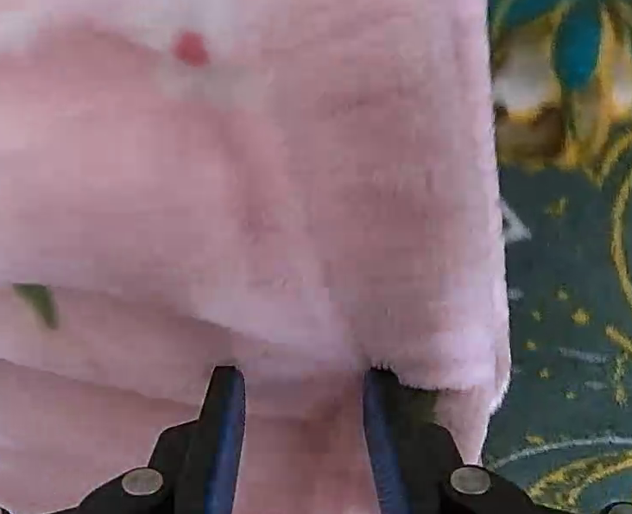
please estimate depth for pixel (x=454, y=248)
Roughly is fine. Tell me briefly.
11 cm, roughly.
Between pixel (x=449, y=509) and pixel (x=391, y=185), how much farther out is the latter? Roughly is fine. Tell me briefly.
Close to 4 cm.
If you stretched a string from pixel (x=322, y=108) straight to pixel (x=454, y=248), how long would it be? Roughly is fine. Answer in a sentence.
I get 4 cm.
